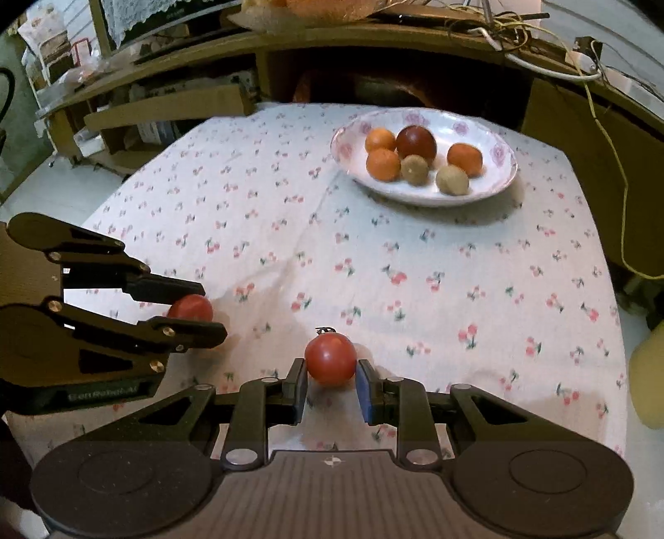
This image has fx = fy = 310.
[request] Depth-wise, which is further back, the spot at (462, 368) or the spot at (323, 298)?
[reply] The spot at (323, 298), it's more distant.
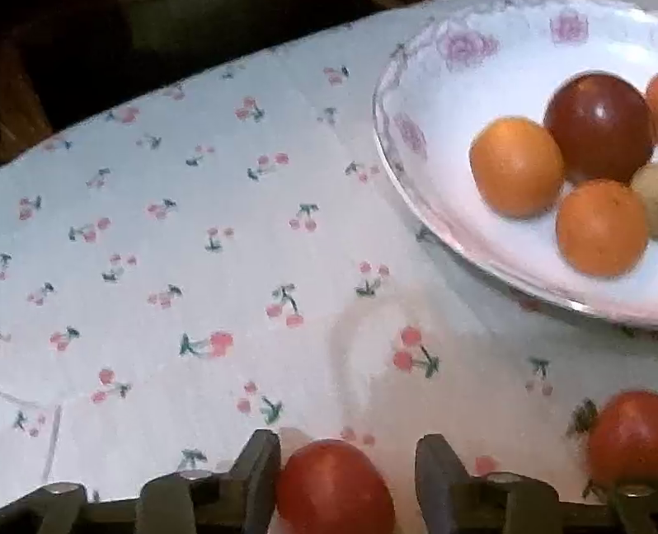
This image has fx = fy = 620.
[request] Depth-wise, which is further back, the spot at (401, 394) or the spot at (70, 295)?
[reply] The spot at (70, 295), it's more distant.
